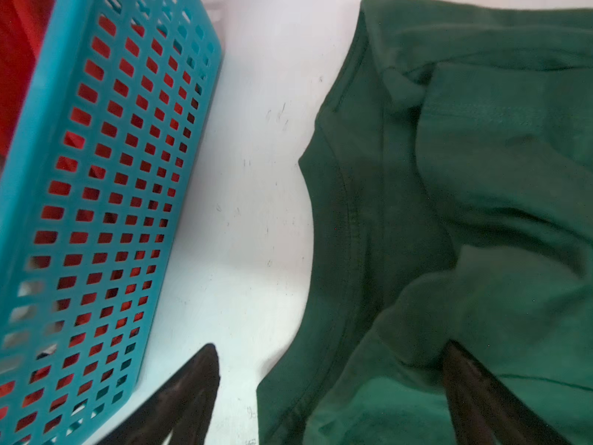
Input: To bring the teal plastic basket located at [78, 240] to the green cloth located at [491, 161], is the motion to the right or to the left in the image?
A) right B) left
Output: A
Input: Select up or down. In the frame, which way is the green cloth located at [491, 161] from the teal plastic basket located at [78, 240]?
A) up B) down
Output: A
